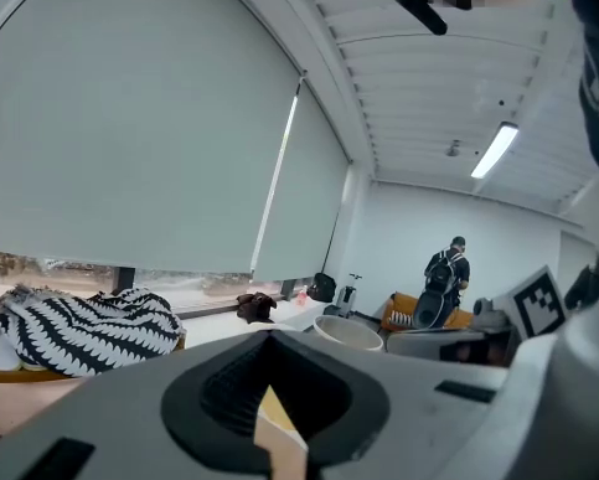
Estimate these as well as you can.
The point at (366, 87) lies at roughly 1.75m from the camera.
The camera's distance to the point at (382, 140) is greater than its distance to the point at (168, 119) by 2.06m.
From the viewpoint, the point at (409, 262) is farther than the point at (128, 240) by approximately 2.71m.
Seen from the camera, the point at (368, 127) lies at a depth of 2.45m.
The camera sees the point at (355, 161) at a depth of 2.96m.
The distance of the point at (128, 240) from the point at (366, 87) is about 2.56m.
